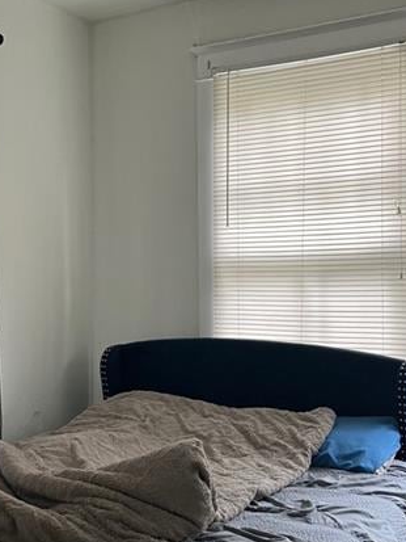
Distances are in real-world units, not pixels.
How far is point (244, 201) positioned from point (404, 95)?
82 cm

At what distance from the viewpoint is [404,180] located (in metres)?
3.22

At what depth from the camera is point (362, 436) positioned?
2.81 metres

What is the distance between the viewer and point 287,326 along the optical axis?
135 inches

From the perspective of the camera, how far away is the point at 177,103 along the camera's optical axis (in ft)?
12.2

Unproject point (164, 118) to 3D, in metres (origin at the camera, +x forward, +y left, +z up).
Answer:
(3.77, 0.19, 0.75)

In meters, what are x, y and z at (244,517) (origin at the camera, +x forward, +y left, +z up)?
(2.18, -0.12, -0.71)

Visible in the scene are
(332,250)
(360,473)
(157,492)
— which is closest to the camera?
(157,492)

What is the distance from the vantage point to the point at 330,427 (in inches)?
114

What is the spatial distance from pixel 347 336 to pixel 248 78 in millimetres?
1260

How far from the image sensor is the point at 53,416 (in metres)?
3.64

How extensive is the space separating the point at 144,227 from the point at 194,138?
1.66 feet

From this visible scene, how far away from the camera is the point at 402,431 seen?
2.99 m

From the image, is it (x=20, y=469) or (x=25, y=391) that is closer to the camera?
(x=20, y=469)

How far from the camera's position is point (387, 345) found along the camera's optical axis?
322cm

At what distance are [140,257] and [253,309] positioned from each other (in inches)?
26.5

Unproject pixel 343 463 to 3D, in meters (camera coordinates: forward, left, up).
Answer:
(2.70, -0.49, -0.68)

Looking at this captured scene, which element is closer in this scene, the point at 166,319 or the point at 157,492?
the point at 157,492

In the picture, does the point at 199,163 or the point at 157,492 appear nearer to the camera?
the point at 157,492

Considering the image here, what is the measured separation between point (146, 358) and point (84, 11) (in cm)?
175

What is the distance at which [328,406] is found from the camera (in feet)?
10.4

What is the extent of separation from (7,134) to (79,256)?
76cm

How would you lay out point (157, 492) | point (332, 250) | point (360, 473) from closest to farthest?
1. point (157, 492)
2. point (360, 473)
3. point (332, 250)
